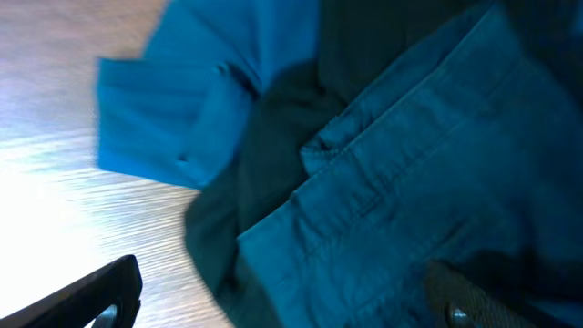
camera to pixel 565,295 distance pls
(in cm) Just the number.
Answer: 20.8
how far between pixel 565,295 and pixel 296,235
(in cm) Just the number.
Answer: 19.8
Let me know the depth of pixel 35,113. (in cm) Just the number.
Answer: 20.1
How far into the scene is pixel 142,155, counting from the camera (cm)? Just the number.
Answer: 20.0
